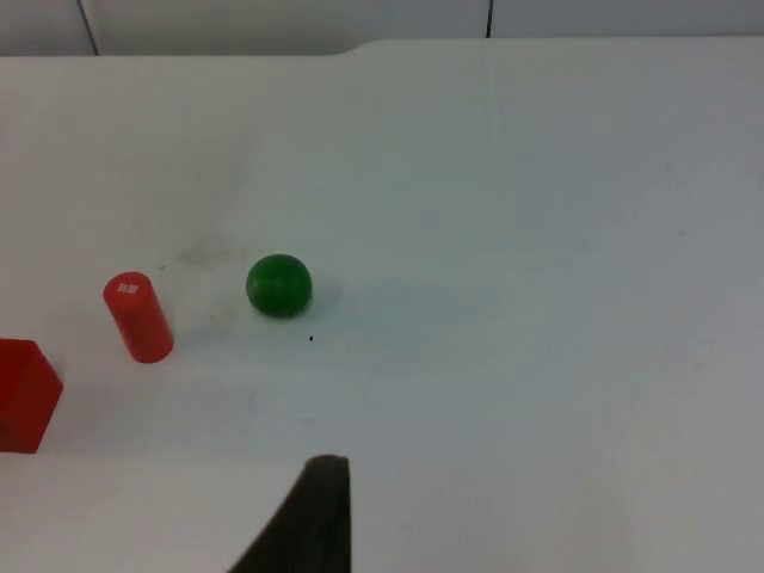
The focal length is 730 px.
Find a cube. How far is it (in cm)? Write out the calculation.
Position in the image: (25, 394)
Edges: (31, 340), (31, 453)
Apparent span = 453 - 340 = 113 px
Real span: about 6.6 cm
Distance = focal length * real span / apparent span = 730 * 6.6 / 113 = 42.6 cm
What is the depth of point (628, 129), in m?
0.632
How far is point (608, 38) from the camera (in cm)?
72.7
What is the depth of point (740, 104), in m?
0.655
